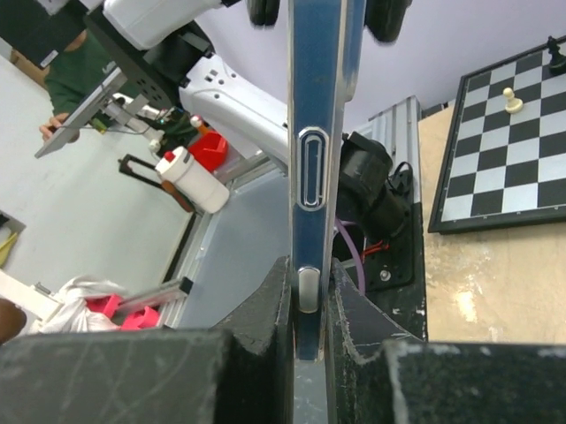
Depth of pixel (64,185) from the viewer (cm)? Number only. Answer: 265.4
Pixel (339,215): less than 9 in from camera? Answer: No.
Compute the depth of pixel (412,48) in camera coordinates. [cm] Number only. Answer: 62.6
